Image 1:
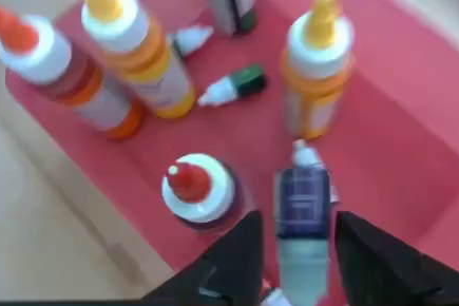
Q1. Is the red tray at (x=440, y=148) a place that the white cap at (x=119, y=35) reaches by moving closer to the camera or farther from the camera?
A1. farther

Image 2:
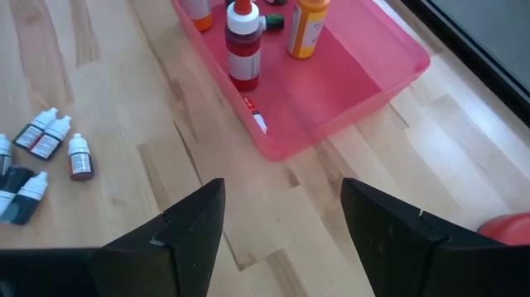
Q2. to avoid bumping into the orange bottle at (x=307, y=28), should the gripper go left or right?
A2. left

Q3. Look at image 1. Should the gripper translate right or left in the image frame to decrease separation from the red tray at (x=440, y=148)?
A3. right

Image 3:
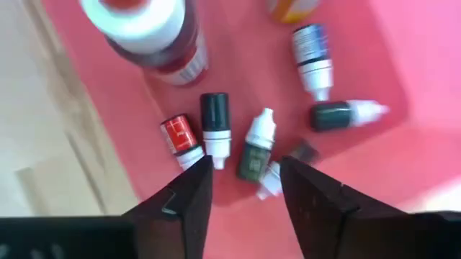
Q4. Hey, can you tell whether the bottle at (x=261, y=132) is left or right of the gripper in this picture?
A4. right

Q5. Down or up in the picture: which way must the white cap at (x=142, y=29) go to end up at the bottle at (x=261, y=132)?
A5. down

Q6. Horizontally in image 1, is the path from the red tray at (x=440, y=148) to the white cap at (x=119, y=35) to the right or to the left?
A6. left

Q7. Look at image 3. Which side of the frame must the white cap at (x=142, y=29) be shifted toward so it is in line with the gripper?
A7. right

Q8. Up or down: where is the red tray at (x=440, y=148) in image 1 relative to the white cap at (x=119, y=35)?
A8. down

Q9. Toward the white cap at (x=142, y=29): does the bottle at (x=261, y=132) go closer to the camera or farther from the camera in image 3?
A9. closer

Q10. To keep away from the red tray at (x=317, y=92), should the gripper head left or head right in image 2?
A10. left

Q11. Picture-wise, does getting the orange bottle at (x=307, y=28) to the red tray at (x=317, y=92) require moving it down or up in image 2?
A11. down

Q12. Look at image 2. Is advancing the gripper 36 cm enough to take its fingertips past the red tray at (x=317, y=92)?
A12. yes

